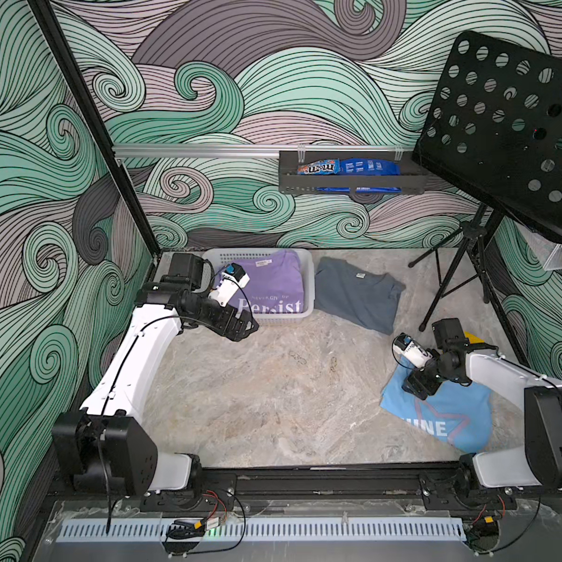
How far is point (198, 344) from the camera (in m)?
0.985
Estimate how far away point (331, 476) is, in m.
0.782
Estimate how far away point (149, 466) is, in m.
0.448
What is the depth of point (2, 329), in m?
0.641
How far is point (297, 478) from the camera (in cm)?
78.3
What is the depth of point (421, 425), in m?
0.833
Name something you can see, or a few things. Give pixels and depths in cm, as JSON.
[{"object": "black perforated music stand", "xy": [522, 131], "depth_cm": 66.4}, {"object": "black vertical frame post", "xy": [63, 45], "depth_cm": 76.7}, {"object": "blue candy packet", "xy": [361, 166], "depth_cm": 93.7}, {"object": "white perforated cable duct", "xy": [67, 530], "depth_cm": 70.2}]
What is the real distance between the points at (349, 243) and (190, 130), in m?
0.645
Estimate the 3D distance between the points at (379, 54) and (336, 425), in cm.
90.3
